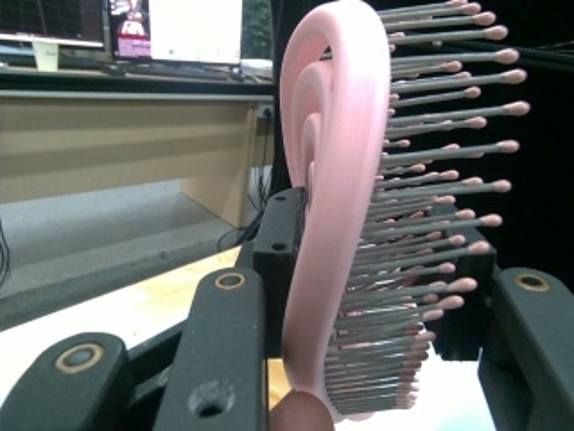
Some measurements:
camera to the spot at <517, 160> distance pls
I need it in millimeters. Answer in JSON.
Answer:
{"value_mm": 1063}
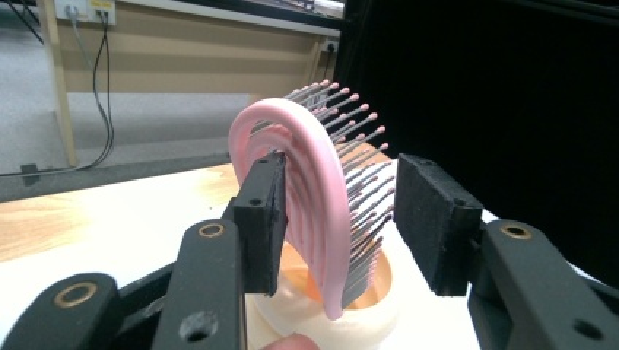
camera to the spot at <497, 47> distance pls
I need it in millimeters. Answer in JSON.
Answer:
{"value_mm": 1044}
